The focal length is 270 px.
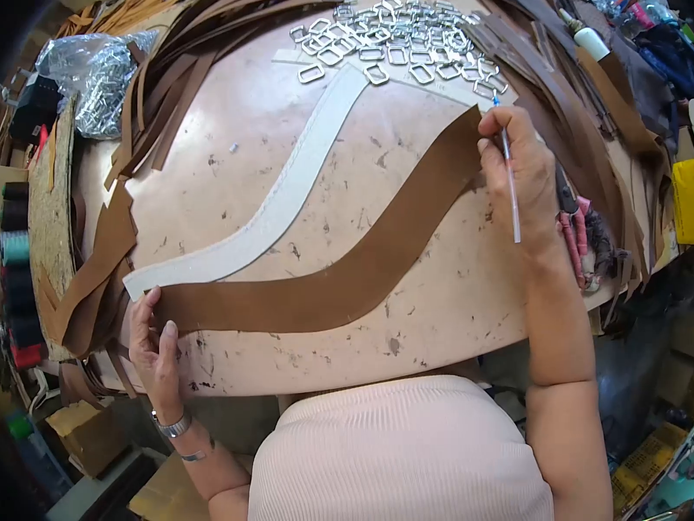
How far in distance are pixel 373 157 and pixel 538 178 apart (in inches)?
5.41

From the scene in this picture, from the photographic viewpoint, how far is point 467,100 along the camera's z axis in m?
0.208

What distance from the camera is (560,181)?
0.655 ft

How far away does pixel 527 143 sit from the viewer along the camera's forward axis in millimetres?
133

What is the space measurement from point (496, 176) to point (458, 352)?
162 mm

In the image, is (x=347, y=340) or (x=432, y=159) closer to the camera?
(x=432, y=159)

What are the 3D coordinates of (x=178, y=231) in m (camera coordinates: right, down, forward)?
(-0.173, -0.030, 0.232)

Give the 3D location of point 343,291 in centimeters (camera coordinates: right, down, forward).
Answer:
(-0.3, 2.7, 22.8)

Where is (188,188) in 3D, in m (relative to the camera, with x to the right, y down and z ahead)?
(-0.163, -0.073, 0.230)

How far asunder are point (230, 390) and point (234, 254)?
143 millimetres

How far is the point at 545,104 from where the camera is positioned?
0.629 feet

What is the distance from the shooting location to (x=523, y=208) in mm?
149

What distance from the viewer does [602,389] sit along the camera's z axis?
947 mm

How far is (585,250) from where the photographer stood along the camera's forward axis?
0.200m

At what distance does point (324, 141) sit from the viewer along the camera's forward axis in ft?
0.720

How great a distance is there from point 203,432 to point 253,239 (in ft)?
0.773

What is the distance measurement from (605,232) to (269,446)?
42.7 centimetres

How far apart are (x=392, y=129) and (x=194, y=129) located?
204mm

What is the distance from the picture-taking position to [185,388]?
0.239 m
